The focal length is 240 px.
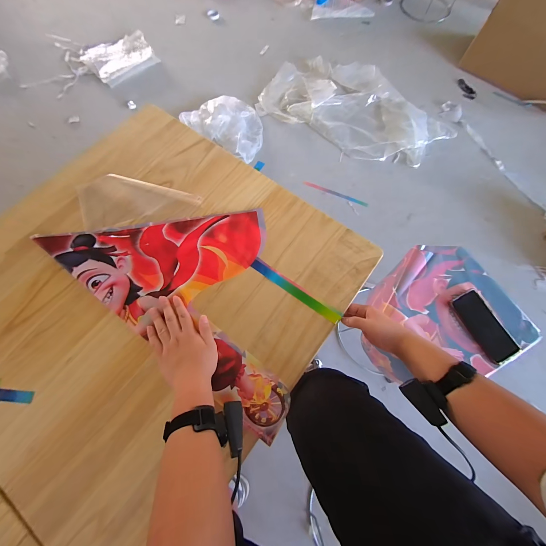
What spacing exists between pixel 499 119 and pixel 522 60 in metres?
0.25

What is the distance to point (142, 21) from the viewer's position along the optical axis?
59.94 inches

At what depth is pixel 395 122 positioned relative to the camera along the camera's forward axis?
1.25 meters

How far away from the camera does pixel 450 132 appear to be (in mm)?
1203

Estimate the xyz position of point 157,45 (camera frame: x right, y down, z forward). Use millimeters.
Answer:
(-724, -1428, 1486)

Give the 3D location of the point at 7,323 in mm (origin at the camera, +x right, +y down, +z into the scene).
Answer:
(-546, 104, 487)

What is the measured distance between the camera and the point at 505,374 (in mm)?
950

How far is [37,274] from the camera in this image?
51.0 cm

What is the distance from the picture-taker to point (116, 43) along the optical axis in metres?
1.43

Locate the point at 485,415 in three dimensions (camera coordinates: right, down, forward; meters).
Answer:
(0.298, 0.200, 0.332)

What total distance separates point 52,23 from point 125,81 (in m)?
0.81

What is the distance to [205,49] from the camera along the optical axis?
1.51m

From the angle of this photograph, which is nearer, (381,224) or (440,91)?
(381,224)

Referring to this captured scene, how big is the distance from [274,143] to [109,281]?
42.31 inches

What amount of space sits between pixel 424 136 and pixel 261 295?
4.163ft

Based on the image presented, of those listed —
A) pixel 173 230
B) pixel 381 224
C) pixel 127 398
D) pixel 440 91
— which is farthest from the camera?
pixel 440 91

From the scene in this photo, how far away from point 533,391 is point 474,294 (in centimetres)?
73.0

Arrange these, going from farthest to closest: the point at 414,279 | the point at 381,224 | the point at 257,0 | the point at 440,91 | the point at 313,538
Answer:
the point at 257,0, the point at 440,91, the point at 381,224, the point at 313,538, the point at 414,279

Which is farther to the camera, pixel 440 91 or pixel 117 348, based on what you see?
pixel 440 91

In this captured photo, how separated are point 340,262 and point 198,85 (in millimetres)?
1689

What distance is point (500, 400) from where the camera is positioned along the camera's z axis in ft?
1.08

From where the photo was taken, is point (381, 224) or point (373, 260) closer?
point (373, 260)

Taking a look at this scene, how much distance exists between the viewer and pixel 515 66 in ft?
3.78
